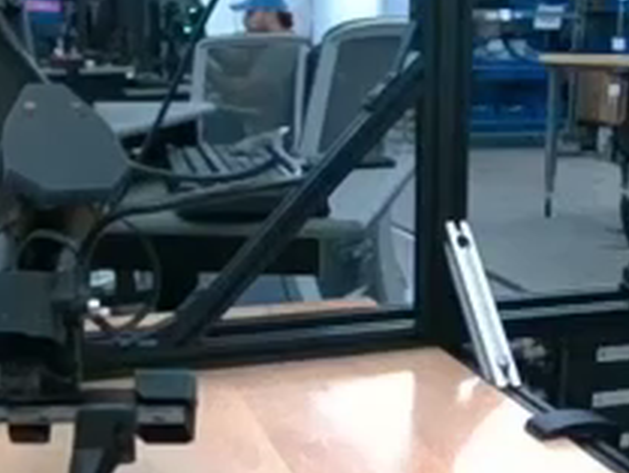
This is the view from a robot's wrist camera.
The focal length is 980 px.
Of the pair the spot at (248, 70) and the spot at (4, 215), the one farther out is the spot at (248, 70).
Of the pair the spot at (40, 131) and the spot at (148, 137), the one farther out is the spot at (148, 137).
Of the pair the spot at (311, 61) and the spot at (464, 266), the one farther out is the spot at (311, 61).
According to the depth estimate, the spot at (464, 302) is 79.6 cm from the camera.
